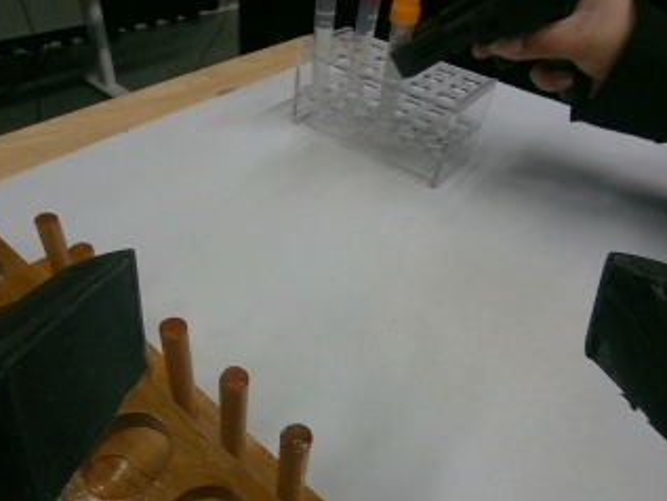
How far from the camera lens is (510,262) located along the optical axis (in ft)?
1.075

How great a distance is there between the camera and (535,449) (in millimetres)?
226

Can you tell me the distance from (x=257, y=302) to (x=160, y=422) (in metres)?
0.147

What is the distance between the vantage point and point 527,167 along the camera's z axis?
42.9 centimetres

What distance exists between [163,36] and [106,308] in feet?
8.200

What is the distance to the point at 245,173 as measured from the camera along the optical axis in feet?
1.210

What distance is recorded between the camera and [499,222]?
0.361 metres

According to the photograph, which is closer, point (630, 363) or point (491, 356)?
point (630, 363)

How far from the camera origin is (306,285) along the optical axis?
0.943 feet

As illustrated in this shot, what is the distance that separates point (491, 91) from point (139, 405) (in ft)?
1.192

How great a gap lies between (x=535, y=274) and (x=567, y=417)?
108mm

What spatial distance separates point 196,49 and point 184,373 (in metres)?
2.273

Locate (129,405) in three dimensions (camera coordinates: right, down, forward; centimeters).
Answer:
(-5.8, 4.4, 12.9)

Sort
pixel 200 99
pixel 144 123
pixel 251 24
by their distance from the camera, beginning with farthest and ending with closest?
pixel 251 24, pixel 200 99, pixel 144 123

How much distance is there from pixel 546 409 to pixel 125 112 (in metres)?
0.448

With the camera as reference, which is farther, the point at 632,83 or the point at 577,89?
the point at 577,89

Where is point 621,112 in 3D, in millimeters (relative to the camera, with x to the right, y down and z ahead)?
(208, -100, 333)

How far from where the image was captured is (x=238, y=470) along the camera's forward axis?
120 millimetres

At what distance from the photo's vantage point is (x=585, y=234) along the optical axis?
0.362 metres

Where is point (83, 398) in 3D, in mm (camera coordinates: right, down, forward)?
(-38, 22, 68)

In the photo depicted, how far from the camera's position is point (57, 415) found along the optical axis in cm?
6.2

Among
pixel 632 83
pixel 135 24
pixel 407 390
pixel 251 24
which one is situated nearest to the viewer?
pixel 407 390

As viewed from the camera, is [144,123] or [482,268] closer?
[482,268]
